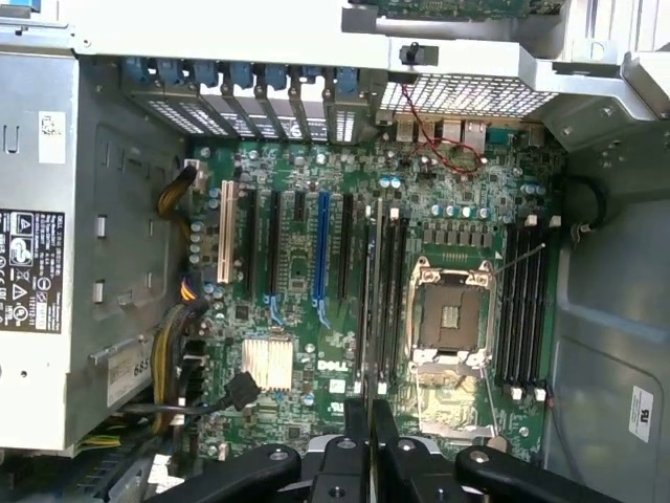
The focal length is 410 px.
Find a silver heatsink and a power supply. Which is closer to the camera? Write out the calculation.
Silver heatsink: pixel (269, 364), depth ≈ 35.7 cm
Power supply: pixel (42, 263), depth ≈ 21.4 cm
Compare the depths: 21.4 < 35.7
Closer to the camera: power supply
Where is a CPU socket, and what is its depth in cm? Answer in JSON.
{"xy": [450, 313], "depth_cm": 36.3}
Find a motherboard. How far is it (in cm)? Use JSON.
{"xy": [315, 377], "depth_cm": 36.8}
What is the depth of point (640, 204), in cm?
26.4
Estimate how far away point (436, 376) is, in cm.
36.6
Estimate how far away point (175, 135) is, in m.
0.34
